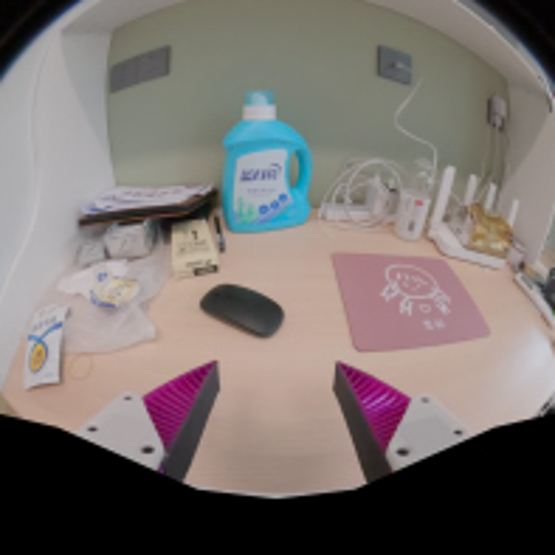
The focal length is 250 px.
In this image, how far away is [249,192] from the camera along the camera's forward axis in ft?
1.419

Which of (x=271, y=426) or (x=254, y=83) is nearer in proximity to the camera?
(x=271, y=426)

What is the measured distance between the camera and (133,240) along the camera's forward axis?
0.382 metres

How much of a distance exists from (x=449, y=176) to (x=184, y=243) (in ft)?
1.784

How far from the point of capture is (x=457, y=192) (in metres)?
0.538

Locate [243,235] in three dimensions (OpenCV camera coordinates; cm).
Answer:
(-6.7, -8.4, 48.2)

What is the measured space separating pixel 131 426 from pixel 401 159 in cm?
66.4

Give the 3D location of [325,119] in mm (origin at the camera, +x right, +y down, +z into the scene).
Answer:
(106, -348, 456)

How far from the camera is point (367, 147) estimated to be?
0.493 metres

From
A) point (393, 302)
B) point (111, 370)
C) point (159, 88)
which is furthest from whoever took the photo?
point (159, 88)

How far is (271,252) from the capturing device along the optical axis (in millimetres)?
438

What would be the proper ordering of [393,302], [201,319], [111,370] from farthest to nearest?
[393,302]
[201,319]
[111,370]

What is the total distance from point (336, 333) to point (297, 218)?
281mm

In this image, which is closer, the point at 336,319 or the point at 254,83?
the point at 336,319

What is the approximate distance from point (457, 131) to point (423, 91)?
0.147 meters

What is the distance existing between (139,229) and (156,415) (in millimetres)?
378

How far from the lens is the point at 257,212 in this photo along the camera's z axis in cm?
45.8

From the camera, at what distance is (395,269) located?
0.405 m

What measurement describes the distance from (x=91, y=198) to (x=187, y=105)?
0.313 meters

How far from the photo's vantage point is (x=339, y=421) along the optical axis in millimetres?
209

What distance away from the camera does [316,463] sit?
17.4 centimetres

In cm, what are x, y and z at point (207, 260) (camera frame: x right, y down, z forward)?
(-10.8, -2.6, 36.9)
